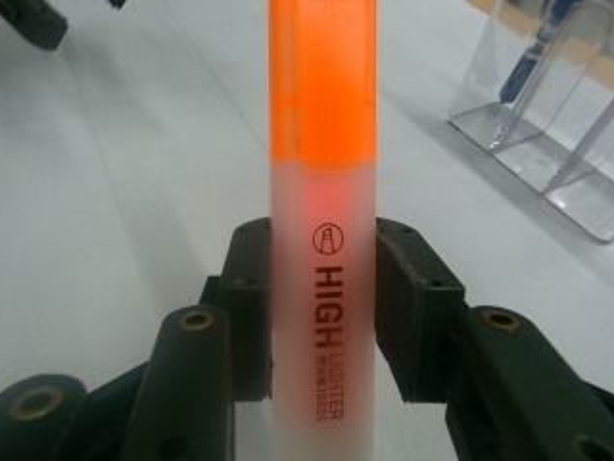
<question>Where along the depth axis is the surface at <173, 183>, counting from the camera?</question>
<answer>0.230 metres</answer>
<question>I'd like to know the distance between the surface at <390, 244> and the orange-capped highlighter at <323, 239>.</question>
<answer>0.015 metres</answer>
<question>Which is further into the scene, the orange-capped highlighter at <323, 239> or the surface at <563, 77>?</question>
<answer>the surface at <563, 77></answer>
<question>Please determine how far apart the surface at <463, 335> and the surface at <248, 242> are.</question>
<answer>0.048 metres</answer>
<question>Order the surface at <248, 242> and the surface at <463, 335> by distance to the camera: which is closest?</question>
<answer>the surface at <463, 335></answer>
